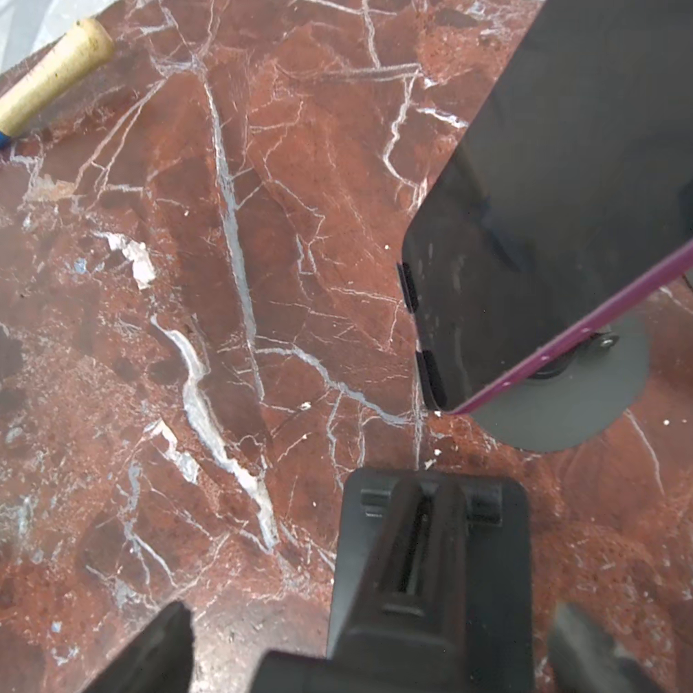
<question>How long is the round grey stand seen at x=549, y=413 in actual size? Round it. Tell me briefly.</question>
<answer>That's around 7 centimetres.</answer>
